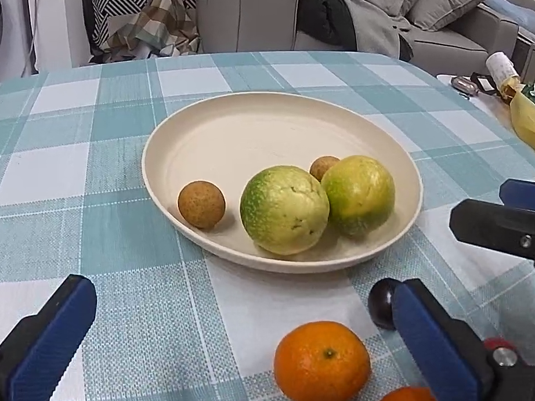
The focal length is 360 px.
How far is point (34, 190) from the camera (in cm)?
28.8
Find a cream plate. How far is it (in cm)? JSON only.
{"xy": [219, 140], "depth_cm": 35.3}
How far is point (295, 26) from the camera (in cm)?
120.1
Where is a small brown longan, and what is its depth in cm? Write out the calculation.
Position in the image: (200, 202)
Edge pixels: (184, 186), (218, 221)
Span in the image = √((218 - 184)² + (221 - 186)²) = 49 px
Physical span ≈ 3.5 cm
Distance = focal length × physical span / span in the image = 360 × 3.5 / 49 = 25.7 cm
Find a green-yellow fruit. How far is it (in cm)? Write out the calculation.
Position in the image: (284, 205)
Edge pixels: (244, 189), (324, 229)
Span in the image = √((324 - 244)² + (229 - 189)²) = 89 px
Physical span ≈ 5.8 cm
Distance = focal length × physical span / span in the image = 360 × 5.8 / 89 = 23.5 cm
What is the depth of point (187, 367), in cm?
18.1
